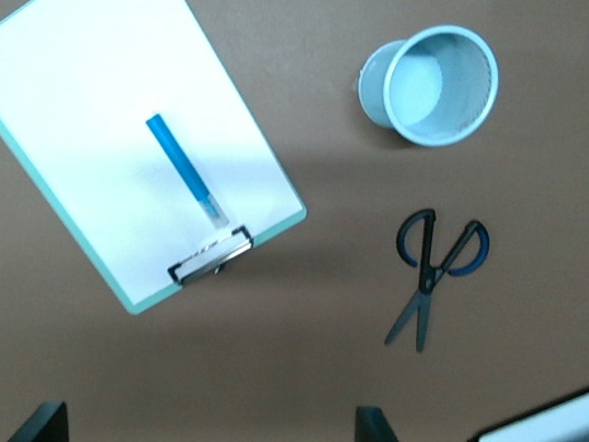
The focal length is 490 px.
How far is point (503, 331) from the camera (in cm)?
54.7
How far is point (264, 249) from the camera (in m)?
0.52
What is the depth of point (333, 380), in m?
0.56
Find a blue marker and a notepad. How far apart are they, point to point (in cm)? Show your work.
Blue marker: pixel (185, 168), depth ~ 47.7 cm
Notepad: pixel (109, 52), depth ~ 45.9 cm
Gap across the image ~ 12.8 cm
Depth gap = 47.7 - 45.9 = 1.8 cm
Total distance = sqrt(gap across the image**2 + depth gap**2) = sqrt(12.8**2 + 1.8**2) = 12.9 cm
